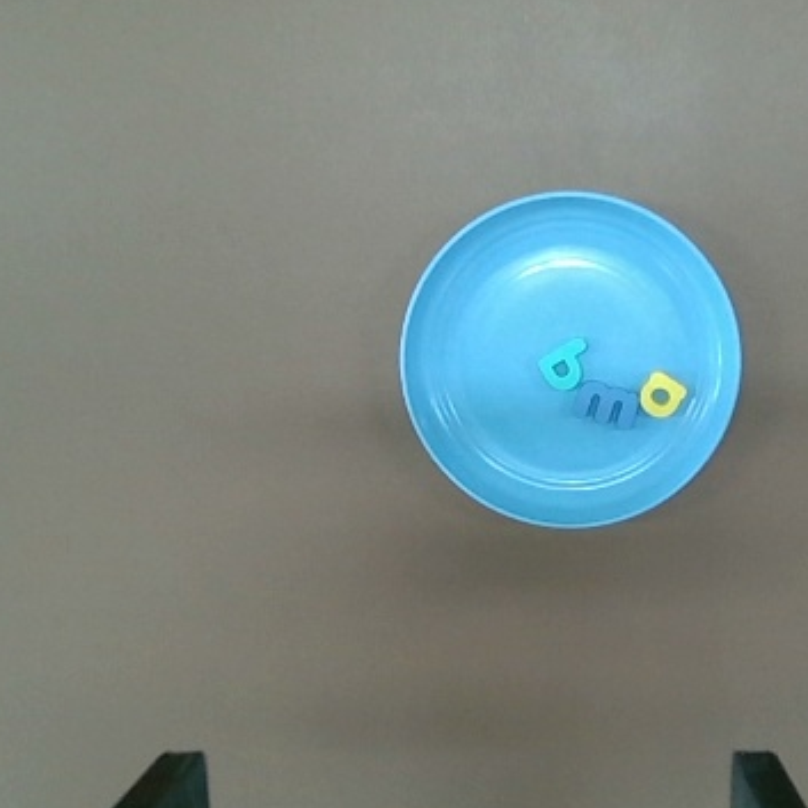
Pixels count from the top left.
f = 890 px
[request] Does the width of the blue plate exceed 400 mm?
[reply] no
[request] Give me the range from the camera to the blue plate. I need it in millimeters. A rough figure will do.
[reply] about 525 mm
